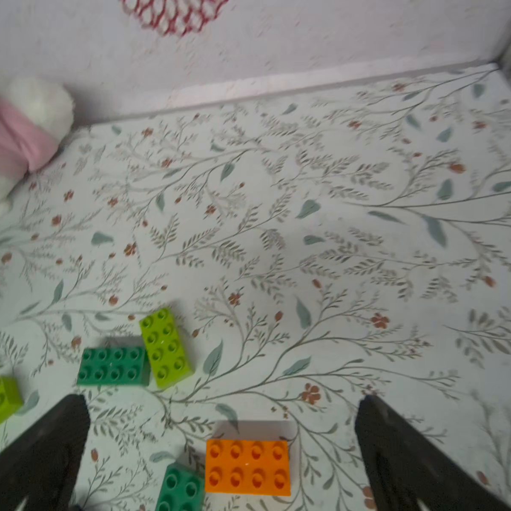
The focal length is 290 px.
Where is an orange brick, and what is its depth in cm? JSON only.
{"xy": [247, 467], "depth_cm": 22.1}
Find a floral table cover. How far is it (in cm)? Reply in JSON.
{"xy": [369, 238], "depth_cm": 31.4}
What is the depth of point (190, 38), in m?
0.440
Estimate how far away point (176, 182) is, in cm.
40.1
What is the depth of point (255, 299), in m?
0.304
